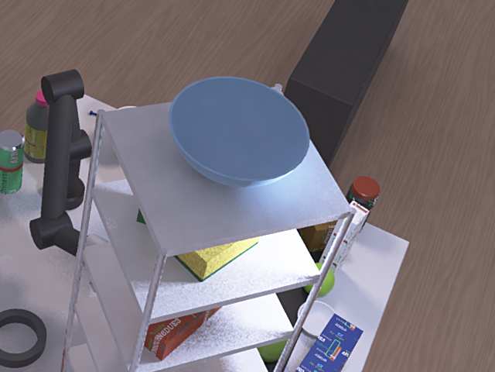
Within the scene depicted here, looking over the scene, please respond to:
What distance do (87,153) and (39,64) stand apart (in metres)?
1.29

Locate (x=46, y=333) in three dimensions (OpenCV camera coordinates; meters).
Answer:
(-0.348, 0.255, 1.647)

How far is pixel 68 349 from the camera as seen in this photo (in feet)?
4.91

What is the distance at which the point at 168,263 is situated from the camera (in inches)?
45.64

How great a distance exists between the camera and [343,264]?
1.91 metres

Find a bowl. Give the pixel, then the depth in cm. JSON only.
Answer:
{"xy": [238, 131], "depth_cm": 113.8}

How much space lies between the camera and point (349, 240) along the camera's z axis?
1.79 metres

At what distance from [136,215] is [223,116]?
0.566 ft

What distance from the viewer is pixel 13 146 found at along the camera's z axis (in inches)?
69.41

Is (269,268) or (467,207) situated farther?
(467,207)

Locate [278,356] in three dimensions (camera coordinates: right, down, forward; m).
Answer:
(0.056, 0.303, 1.699)

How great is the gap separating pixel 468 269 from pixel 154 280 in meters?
1.93

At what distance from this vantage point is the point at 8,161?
1.78 metres

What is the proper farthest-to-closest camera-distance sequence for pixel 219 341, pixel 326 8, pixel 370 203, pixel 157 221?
pixel 326 8
pixel 370 203
pixel 219 341
pixel 157 221

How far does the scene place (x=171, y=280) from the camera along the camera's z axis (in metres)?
1.14

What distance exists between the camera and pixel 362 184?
190.5 centimetres

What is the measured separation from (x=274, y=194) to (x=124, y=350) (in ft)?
0.99

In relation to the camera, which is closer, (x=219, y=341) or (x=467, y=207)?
(x=219, y=341)
